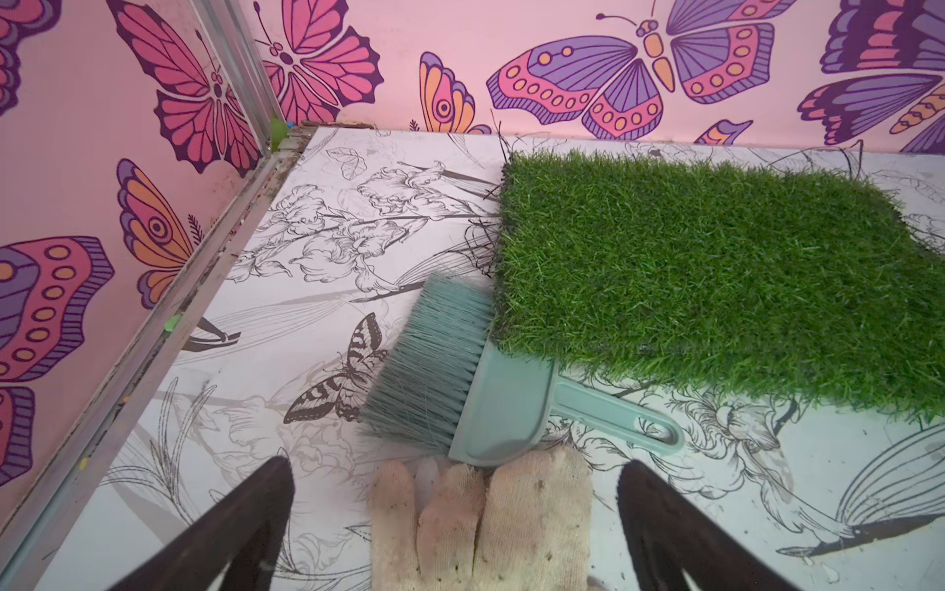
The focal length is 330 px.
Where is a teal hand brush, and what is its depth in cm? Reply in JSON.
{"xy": [464, 401], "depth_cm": 21.8}
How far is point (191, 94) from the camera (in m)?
0.352
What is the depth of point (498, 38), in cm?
37.0
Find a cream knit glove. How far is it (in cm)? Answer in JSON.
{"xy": [529, 552], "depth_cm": 16.3}
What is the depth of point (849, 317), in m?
0.215
